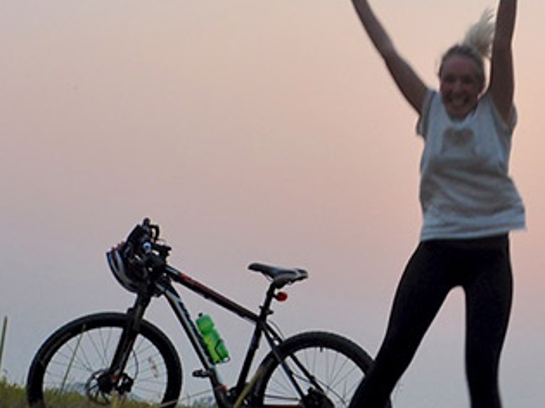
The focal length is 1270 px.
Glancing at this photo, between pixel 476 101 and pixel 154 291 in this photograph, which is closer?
pixel 476 101

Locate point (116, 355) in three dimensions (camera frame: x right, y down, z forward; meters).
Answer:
(-0.93, 0.91, 7.78)

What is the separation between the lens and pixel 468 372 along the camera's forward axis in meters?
5.27

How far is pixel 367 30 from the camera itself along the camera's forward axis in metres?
5.67

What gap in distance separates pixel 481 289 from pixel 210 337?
284cm

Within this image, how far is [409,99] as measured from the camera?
552cm

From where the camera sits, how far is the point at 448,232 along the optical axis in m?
5.14

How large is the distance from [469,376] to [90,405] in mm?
3163

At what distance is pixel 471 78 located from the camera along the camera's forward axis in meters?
5.30

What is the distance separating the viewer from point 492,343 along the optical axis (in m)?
5.24

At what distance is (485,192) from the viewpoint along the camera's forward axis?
514 cm

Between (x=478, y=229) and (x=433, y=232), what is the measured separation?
19 cm

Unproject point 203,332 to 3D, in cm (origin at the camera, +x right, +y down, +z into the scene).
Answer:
(-41, 77, 771)

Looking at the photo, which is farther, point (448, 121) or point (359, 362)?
point (359, 362)

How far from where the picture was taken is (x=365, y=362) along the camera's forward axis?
7248mm

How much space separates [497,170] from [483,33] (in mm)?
626

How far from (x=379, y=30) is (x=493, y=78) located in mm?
660

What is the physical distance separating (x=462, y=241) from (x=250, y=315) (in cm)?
258

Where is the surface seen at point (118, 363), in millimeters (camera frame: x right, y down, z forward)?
(-923, 963, 7771)

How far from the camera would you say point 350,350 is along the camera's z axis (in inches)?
287

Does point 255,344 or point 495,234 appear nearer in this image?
point 495,234
